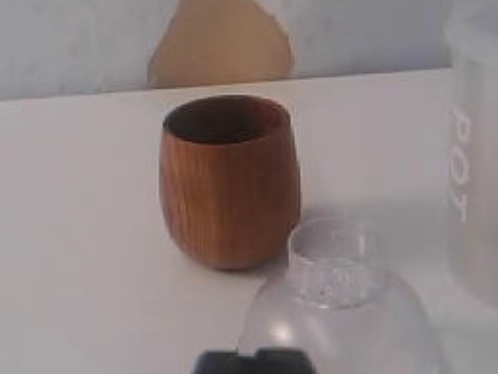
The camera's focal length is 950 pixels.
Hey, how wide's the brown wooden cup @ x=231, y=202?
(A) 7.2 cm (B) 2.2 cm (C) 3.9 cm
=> (A)
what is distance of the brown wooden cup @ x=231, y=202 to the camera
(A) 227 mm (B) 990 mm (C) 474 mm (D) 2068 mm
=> (C)
